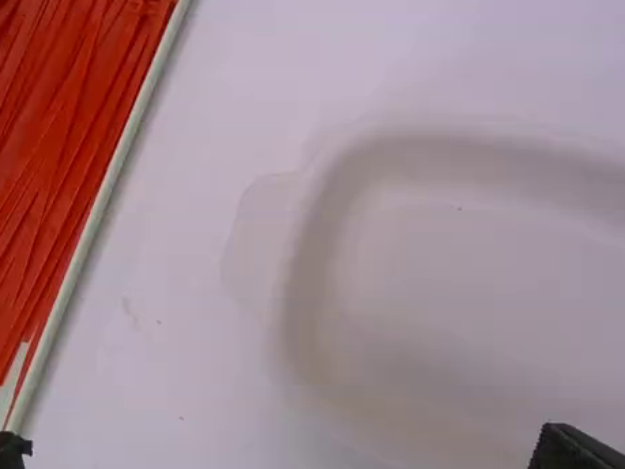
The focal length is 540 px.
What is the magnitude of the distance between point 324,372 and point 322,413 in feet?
0.062

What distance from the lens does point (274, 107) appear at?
0.288 metres

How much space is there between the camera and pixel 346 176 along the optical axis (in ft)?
0.898

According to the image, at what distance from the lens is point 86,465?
0.252 meters

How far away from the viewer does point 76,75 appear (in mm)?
294

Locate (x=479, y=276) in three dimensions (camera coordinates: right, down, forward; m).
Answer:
(0.078, 0.020, 0.255)

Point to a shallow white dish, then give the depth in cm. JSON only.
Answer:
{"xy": [482, 282], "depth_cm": 25.4}

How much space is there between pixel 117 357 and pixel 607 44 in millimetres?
292

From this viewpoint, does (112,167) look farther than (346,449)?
Yes

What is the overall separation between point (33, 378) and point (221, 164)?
14.6 cm

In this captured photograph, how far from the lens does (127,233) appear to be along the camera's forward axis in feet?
0.915

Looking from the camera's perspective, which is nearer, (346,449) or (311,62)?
(346,449)

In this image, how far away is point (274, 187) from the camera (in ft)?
0.910

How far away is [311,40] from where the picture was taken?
0.969 ft

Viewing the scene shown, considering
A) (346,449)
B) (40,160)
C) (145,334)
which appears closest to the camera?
(346,449)

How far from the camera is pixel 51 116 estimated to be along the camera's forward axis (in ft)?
0.951

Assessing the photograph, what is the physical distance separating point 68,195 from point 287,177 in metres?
0.118

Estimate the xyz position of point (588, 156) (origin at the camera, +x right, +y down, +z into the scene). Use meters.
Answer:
(0.121, -0.034, 0.244)
